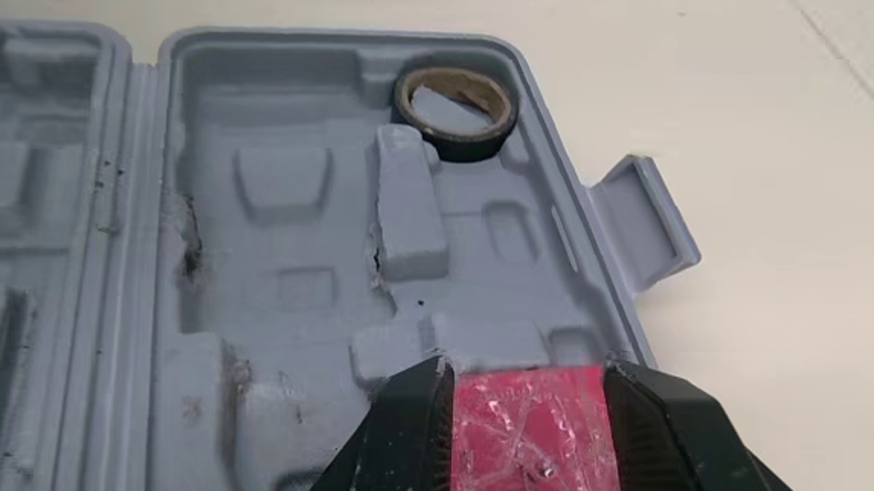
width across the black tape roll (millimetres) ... 40
